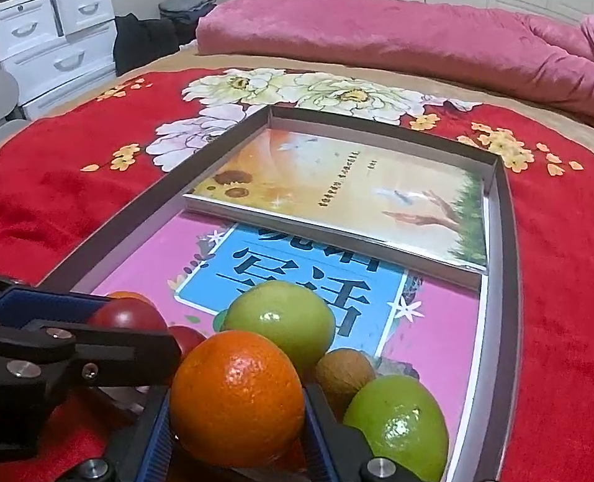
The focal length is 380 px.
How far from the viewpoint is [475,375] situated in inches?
6.44

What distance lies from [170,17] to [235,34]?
63.12 inches

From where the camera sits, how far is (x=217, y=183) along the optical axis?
0.898ft

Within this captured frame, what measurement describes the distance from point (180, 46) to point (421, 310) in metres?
1.802

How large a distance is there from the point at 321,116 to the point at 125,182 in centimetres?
18.6

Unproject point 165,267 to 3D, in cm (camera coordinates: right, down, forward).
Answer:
(-7.9, 1.5, 22.1)

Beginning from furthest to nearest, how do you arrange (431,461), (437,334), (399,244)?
1. (399,244)
2. (437,334)
3. (431,461)

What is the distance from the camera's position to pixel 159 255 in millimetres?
229

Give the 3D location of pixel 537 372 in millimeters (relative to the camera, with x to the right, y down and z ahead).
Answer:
(127, 60, 159)

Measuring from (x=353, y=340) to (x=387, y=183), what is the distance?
14.5 centimetres

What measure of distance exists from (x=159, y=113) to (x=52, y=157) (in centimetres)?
13.6

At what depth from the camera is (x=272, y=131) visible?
1.172 feet

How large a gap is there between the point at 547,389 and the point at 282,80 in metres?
0.457

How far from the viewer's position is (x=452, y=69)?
0.579 meters

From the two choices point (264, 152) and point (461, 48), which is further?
point (461, 48)

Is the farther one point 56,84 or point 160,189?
point 56,84

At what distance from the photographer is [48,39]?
1.052 meters

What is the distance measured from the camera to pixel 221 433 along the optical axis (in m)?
0.088

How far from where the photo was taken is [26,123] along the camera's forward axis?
3.342ft

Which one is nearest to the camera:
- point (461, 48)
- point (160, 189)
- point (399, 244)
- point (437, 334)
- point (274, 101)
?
point (437, 334)

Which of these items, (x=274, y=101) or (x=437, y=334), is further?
(x=274, y=101)

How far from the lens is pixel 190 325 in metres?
0.185

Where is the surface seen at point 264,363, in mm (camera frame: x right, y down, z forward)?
(-9, 34, 100)
